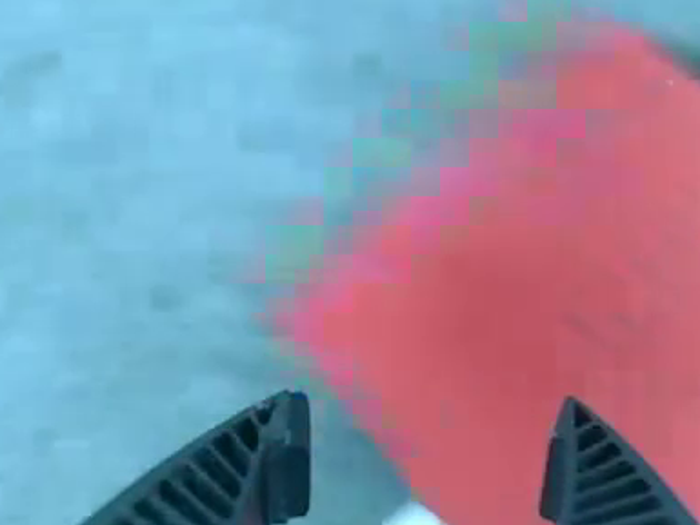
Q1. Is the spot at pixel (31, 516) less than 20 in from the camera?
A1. Yes

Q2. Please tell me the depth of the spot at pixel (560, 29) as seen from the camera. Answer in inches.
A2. ~12.0 in

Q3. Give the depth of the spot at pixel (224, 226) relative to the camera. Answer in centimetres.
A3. ~28.0 cm

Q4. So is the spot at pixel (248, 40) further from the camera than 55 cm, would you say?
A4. No

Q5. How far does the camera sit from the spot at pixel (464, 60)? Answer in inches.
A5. ~11.8 in

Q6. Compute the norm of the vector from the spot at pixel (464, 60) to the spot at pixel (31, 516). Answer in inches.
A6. ~8.4 in

